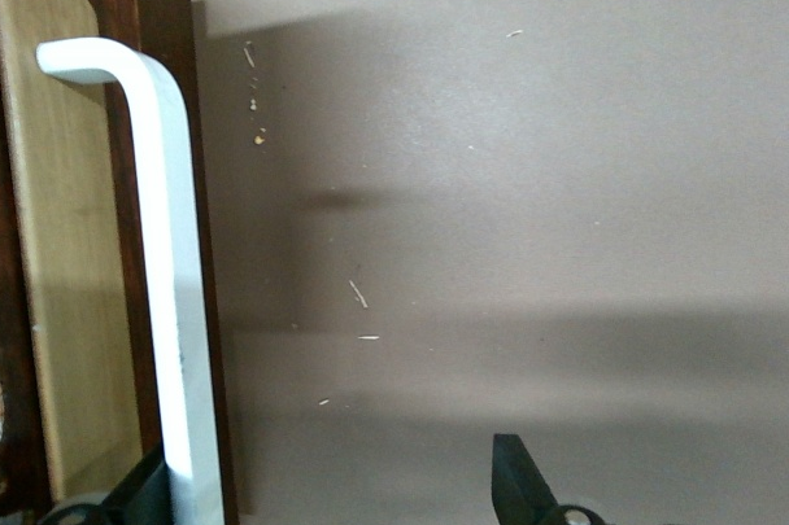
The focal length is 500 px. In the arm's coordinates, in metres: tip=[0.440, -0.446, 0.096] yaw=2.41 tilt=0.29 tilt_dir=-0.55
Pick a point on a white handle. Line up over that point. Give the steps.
White handle: at (83, 61)
Where the gripper would land: (413, 347)
Offset right in the picture ≈ -0.062 m
Offset up in the picture ≈ 0.119 m
Picture right, in the arm's axes = (cos(yaw), sin(yaw)) = (cos(2.41), sin(2.41)) = (-0.744, 0.668)
Picture up, in the arm's axes = (-sin(yaw), cos(yaw)) = (-0.668, -0.744)
Move = offset right · picture right + offset up · picture up = -0.062 · (-0.744, 0.668) + 0.119 · (-0.668, -0.744) = (-0.033, -0.130) m
Goal = tip + move = (0.440, -0.446) + (-0.033, -0.130) = (0.407, -0.576) m
Length of the move = √((-0.033)² + (-0.130)²) = 0.134 m
Lined up already (within 0.02 m)? 0.134 ≥ 0.02, so no
